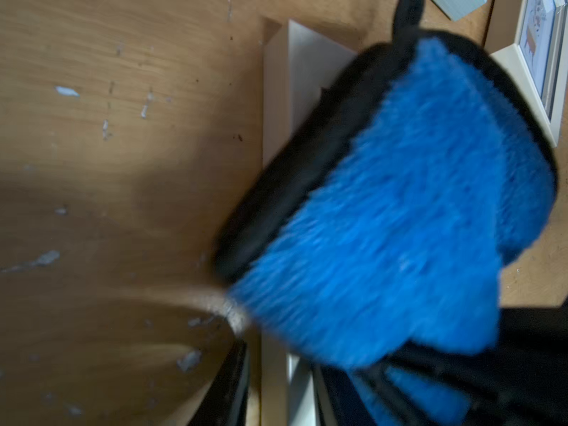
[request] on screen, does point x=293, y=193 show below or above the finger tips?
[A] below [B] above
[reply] B
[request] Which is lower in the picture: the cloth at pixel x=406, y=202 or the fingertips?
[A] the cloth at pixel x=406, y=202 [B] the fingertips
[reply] B
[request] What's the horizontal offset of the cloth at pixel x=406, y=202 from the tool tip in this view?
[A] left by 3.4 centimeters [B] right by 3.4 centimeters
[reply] B
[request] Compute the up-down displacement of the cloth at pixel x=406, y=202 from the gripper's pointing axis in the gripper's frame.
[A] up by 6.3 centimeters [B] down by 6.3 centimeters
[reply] A
